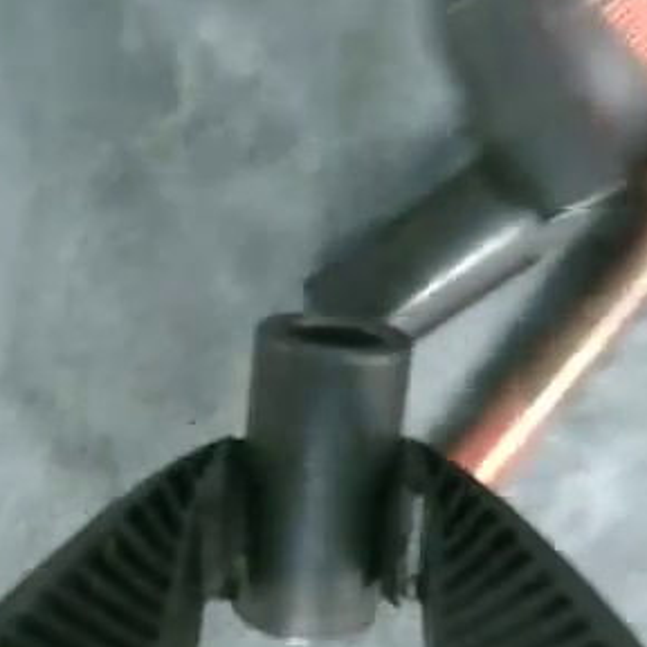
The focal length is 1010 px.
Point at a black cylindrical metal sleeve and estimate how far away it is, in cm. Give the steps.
Location: (331, 376)
Endpoints: (295, 636), (337, 320)
Size in pixels = sqrt((337 - 295)**2 + (636 - 320)**2) = 319 px
Actual size ~ 3.8 cm
Depth = focal length * actual size / size in pixels = 1010 * 3.8 / 319 = 12.0 cm
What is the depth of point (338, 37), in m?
0.161
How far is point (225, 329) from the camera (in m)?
0.168
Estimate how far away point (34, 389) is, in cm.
17.2
